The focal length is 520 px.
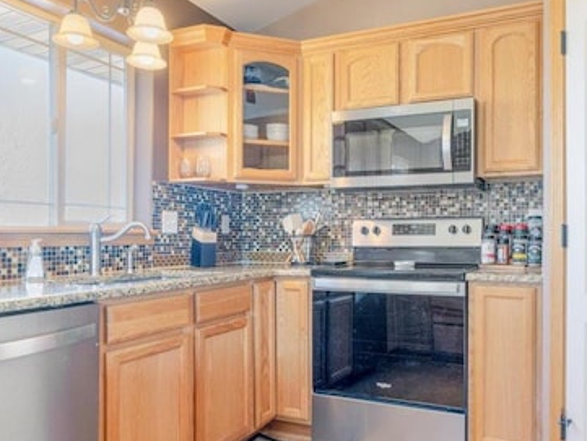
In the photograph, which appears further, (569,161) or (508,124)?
(508,124)

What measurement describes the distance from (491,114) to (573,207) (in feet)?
2.48

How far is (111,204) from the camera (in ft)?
9.24

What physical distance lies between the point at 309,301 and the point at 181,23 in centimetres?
178

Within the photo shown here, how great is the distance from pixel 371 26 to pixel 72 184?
2.01m

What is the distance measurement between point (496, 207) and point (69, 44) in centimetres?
220

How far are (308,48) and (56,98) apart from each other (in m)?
1.40

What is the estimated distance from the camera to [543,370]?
216 cm

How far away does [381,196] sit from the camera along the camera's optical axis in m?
3.12

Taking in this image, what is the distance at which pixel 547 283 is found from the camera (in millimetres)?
2135

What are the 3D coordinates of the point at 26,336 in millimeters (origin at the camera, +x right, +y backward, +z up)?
(-766, -1556, -333)

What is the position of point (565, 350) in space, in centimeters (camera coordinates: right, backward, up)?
(112, -205, -53)

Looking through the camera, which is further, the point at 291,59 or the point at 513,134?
the point at 291,59

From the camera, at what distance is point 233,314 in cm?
249

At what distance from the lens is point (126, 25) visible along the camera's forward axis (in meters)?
2.74

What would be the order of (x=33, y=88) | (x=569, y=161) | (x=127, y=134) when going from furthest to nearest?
1. (x=127, y=134)
2. (x=33, y=88)
3. (x=569, y=161)

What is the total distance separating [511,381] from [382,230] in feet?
3.71

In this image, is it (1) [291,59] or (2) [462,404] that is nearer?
(2) [462,404]

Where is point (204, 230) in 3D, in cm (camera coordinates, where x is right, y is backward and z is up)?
(-52, -308, -6)

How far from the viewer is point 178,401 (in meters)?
2.11

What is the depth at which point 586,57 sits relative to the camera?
197 centimetres

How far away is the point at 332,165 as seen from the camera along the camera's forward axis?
9.65 ft

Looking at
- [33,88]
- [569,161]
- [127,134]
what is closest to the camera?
[569,161]
